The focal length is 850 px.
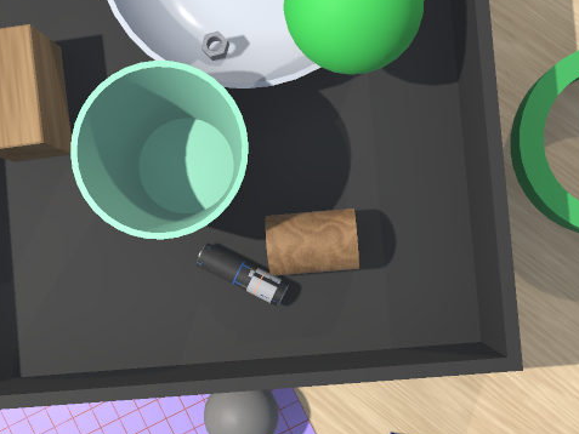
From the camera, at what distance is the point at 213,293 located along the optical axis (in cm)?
47.4

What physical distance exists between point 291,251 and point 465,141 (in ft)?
0.37

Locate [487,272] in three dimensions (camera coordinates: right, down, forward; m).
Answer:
(0.099, 0.028, 0.427)

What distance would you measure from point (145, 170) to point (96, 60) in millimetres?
70

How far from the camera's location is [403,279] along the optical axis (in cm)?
46.8

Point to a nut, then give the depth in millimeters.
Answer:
(210, 40), 459 millimeters

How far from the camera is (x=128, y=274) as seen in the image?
47.7 cm

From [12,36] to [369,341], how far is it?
0.809ft

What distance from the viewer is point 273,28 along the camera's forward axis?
0.47 metres

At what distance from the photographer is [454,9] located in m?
0.46

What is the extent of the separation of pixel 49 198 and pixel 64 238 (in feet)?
0.08

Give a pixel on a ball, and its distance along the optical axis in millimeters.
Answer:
(353, 5), 376 millimeters

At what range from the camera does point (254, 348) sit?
0.47 meters

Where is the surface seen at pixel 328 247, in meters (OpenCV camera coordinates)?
(0.020, 0.016, 0.439)

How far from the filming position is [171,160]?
47.4 cm

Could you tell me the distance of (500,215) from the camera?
1.298 ft
